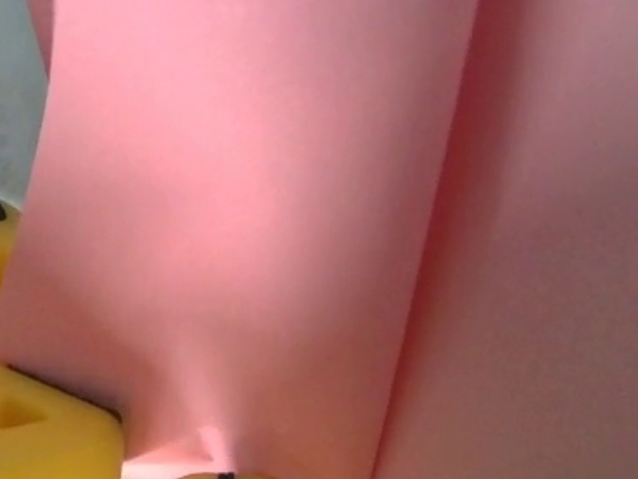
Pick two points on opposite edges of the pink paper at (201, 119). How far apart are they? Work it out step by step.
Physical size ≈ 4.2 cm
Endpoints: (51, 86), (436, 172)
Size in the image = √((436 - 51)² + (172 - 86)²) = 394 px
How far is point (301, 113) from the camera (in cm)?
6.6
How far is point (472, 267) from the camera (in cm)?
6.1
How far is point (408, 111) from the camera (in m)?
0.06
